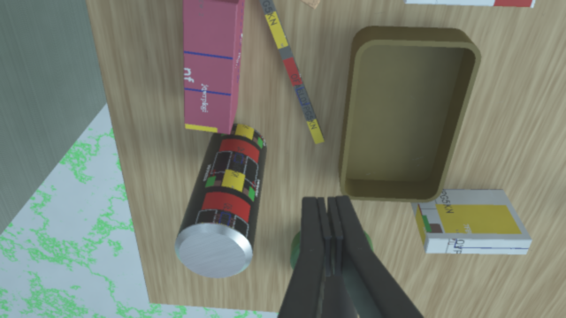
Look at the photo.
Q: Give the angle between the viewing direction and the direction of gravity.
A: Roughly 36 deg.
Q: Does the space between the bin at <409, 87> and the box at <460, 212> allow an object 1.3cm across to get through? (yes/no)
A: No.
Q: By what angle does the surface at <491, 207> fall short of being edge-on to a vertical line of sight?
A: Roughly 0 deg.
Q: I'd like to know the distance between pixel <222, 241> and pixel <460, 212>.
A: Roughly 22.7cm.
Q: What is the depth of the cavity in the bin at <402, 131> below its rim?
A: Roughly 2.6cm.
